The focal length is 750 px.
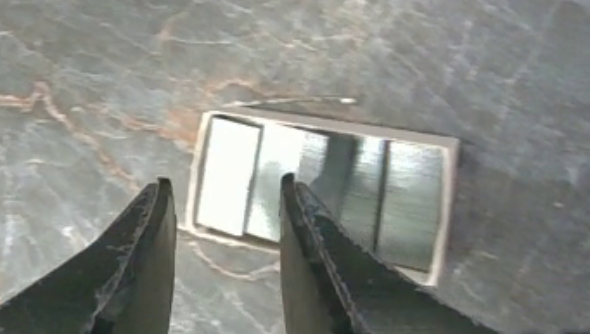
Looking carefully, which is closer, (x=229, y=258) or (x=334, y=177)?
(x=334, y=177)

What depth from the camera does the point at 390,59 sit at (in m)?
0.167

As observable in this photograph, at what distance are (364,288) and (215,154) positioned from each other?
88 millimetres

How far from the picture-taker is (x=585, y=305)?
0.161 meters

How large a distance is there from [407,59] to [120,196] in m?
0.084

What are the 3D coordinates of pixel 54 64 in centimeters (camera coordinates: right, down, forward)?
(-6.6, -2.8, 20.0)

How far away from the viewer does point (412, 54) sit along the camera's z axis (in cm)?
16.6

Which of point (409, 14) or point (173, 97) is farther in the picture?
point (173, 97)

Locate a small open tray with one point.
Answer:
[322, 191]

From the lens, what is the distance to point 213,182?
0.581 ft

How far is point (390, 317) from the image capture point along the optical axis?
84 mm

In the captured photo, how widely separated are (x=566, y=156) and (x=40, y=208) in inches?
5.42

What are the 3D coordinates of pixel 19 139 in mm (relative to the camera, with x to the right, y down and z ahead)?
(-79, -8, 208)

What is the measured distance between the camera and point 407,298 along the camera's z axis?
9.1cm

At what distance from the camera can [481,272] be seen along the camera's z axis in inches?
6.59

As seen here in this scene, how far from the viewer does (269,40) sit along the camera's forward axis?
0.177 m

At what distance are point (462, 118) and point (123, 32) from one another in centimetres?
8.8
